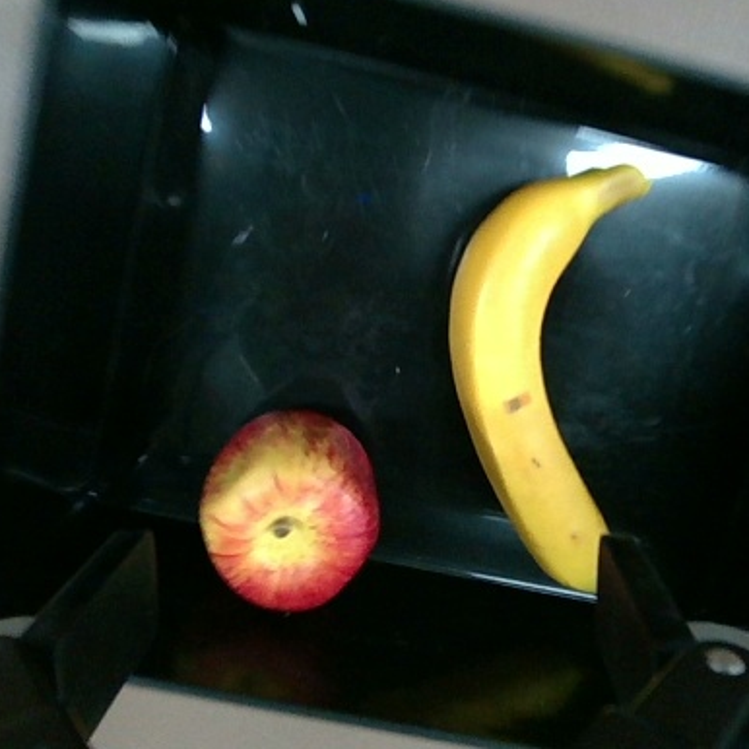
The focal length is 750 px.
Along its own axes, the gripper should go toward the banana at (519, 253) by 4.7 cm right and 6.6 cm up.
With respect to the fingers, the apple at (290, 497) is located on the left.
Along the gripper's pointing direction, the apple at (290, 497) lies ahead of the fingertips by 10.8 cm.
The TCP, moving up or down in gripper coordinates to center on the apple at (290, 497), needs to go 2.3 cm down.
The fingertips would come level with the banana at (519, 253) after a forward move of 13.5 cm.
